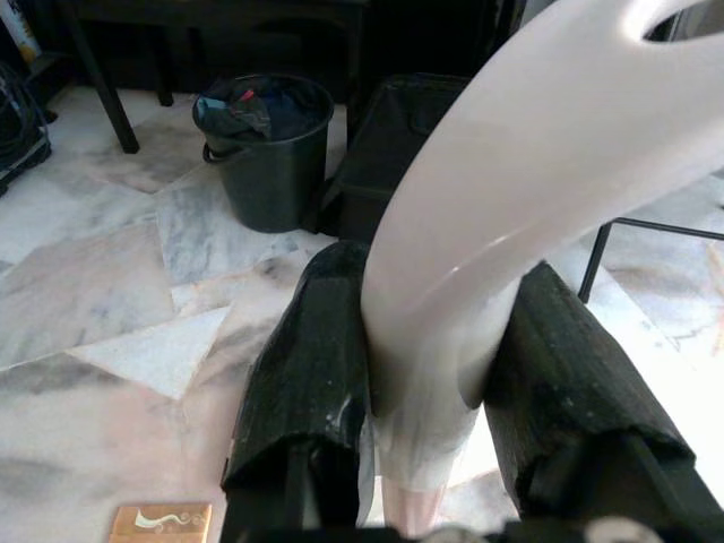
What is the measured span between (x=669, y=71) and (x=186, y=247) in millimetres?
1084

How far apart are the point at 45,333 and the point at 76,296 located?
0.09 metres

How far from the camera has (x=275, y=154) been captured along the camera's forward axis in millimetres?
899

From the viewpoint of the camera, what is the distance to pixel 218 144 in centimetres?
91.8

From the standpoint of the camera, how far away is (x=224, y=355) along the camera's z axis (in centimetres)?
87.8

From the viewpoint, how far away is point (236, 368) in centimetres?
86.3

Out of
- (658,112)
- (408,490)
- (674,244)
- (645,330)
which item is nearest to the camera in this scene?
(658,112)

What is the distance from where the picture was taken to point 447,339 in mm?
62

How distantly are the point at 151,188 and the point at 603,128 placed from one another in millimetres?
1267

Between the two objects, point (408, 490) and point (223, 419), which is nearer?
point (408, 490)

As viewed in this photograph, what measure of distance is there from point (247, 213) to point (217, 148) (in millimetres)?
172

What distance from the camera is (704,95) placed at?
6.3cm

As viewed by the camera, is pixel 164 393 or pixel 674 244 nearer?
pixel 164 393

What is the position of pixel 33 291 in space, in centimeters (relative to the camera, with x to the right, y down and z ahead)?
(-69.4, 5.9, 96.2)

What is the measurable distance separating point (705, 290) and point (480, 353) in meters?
1.22

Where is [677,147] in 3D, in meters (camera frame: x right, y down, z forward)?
(0.047, -0.017, 0.068)

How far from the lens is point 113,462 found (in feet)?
2.47

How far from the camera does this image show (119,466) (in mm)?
749

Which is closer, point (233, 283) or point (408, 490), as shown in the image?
point (408, 490)

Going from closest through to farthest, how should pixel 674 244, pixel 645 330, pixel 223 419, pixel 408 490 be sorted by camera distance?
pixel 408 490
pixel 223 419
pixel 645 330
pixel 674 244

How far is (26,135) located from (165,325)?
2.235 ft

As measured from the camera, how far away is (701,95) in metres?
0.06

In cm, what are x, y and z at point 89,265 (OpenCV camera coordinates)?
(-60.4, 0.4, 101.1)
